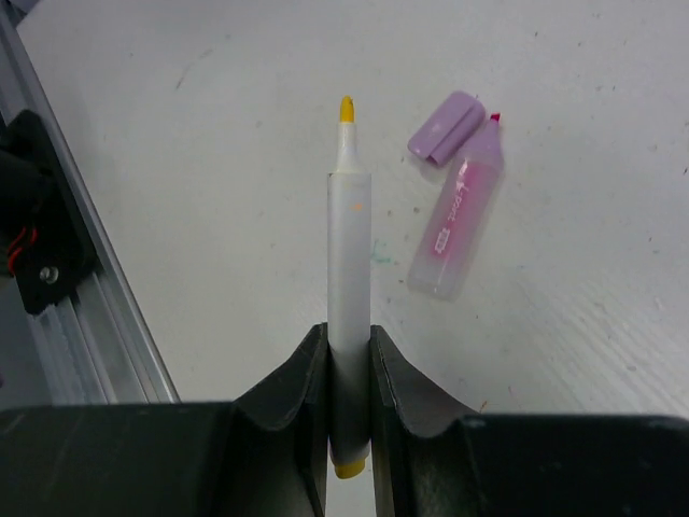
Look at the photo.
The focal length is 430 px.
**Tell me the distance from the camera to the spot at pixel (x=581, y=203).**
Somewhere near 20.4 cm.

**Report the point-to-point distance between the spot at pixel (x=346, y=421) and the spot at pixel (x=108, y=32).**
Around 43.8 cm.

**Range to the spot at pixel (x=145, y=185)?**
Estimated at 32.1 cm.

